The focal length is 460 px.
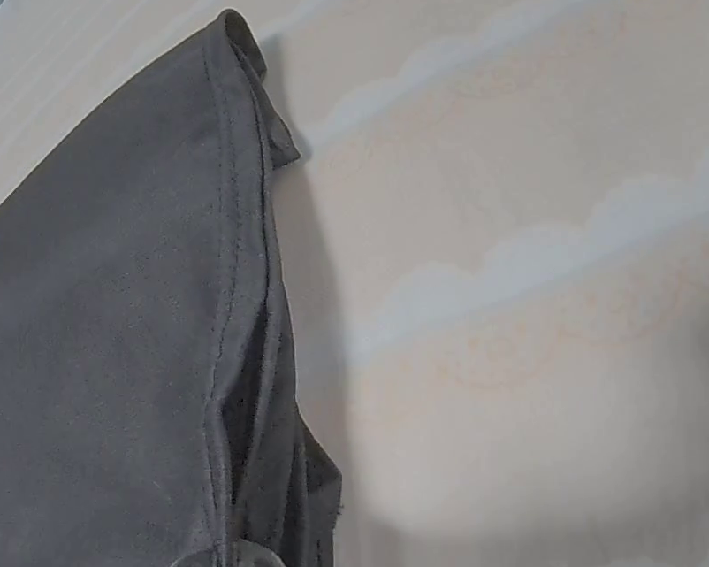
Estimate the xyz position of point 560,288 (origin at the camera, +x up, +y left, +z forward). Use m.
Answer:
(-0.001, -0.048, 0.107)

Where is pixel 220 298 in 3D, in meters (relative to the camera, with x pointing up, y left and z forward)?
(-0.004, 0.037, 0.126)

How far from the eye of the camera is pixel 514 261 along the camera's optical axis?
0.11 m

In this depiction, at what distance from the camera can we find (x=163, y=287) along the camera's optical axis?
14.1 centimetres

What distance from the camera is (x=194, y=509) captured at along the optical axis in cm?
10.7

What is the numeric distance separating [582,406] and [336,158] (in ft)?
0.33

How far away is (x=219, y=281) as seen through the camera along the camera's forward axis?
0.428 feet

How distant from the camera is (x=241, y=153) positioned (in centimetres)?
14.4

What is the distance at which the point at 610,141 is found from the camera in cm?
11.4

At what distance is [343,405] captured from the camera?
0.387 ft

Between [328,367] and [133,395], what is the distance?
0.207ft

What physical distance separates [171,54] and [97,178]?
0.06 m

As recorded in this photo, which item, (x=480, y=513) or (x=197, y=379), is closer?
(x=480, y=513)

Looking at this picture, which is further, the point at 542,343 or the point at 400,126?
the point at 400,126

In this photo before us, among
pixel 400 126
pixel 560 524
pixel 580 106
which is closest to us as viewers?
pixel 560 524

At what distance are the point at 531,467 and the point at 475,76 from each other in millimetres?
109

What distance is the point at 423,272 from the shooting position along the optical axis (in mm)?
124

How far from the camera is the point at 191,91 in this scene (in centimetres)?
16.3

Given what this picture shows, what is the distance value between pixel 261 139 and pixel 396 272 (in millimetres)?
64

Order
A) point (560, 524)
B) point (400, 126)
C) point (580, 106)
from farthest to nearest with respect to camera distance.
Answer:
point (400, 126) → point (580, 106) → point (560, 524)

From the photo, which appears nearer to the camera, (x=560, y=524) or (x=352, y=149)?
(x=560, y=524)

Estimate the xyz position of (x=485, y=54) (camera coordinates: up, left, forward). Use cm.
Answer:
(7.0, -4.4, 14.1)

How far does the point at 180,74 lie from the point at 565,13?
138 millimetres
